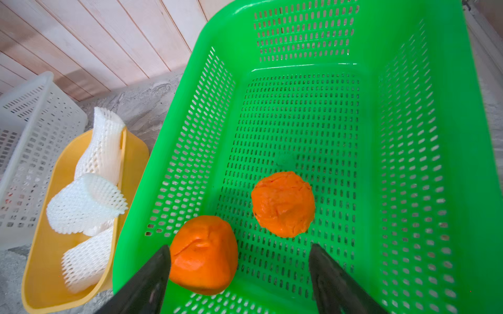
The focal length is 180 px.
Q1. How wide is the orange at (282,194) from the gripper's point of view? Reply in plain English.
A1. I'd estimate 63mm.

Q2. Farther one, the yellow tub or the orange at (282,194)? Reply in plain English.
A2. the yellow tub

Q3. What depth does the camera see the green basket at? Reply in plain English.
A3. Roughly 251mm.

